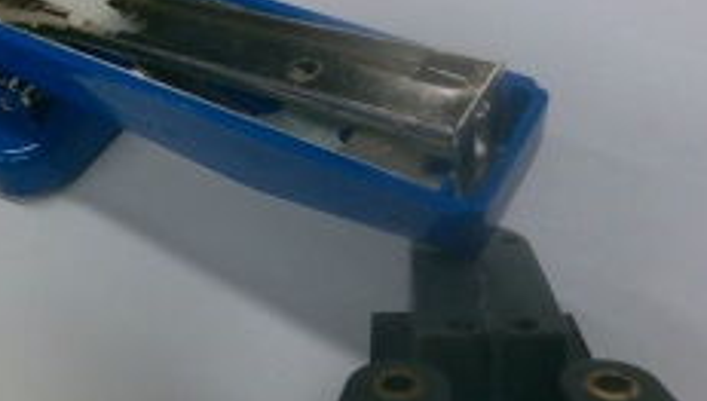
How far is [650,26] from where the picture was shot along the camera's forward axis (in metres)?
0.16

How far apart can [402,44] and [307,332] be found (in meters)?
0.05

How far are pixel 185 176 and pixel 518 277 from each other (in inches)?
3.05

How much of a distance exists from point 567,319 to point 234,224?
0.07m

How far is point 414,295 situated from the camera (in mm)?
83

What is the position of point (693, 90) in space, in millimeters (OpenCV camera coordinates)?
(76, -25, 145)

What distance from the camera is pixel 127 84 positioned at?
10.3 cm

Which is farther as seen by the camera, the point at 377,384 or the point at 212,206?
the point at 212,206

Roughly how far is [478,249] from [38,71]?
8.0 centimetres

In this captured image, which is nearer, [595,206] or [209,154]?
[209,154]

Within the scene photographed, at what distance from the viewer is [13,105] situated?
12.9cm

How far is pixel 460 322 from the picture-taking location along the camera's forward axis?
0.08 m

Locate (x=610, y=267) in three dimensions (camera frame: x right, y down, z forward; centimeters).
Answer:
(4.9, 1.3, 12.2)

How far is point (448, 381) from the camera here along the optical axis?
74mm

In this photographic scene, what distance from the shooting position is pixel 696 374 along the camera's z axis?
110mm

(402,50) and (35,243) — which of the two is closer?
(402,50)

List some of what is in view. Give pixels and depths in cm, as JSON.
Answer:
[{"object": "raised blue cover", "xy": [359, 200], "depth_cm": 9.5}]

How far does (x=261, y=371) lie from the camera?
11.4cm
